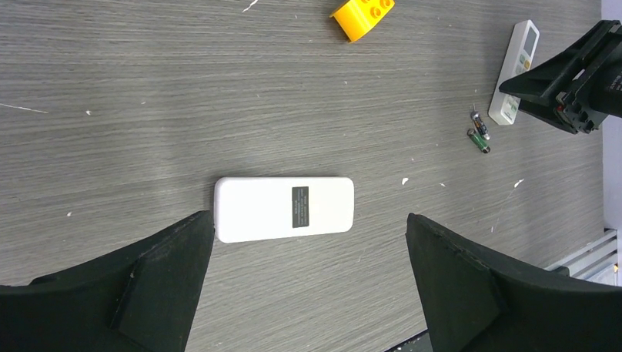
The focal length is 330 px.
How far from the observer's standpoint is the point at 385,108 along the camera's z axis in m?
0.365

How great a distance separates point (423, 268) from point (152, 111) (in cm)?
22.7

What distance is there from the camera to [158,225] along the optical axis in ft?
0.857

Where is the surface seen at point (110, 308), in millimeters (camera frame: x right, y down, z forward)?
(-45, 30, 75)

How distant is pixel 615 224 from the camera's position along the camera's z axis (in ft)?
2.127

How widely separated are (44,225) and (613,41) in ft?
1.791

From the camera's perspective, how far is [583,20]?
569mm

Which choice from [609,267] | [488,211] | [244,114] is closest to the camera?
[244,114]

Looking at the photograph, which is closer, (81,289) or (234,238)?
(81,289)

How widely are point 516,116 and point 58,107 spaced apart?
0.543 m

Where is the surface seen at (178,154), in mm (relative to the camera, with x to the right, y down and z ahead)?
(-106, -17, 267)

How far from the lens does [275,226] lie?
11.38 inches

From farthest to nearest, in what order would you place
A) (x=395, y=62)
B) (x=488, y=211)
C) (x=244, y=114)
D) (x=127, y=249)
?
(x=488, y=211) → (x=395, y=62) → (x=244, y=114) → (x=127, y=249)

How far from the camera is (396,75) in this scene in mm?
371

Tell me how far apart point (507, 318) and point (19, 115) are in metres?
0.286

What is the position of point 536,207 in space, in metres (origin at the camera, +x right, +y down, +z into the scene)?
(0.360, 0.050, 0.521)

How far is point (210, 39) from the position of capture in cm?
27.4

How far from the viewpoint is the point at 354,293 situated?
35.5cm

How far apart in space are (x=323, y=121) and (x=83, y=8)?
0.207 metres

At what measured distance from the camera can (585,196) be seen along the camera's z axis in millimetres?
598

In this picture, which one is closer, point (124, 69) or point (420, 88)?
point (124, 69)

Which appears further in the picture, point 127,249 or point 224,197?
point 224,197

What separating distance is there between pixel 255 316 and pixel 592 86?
0.423 meters
